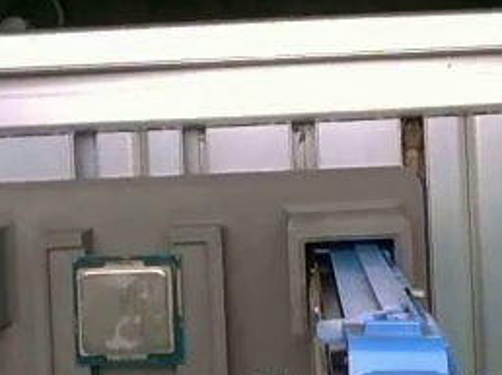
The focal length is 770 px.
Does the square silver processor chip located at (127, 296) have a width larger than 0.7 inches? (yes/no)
Yes
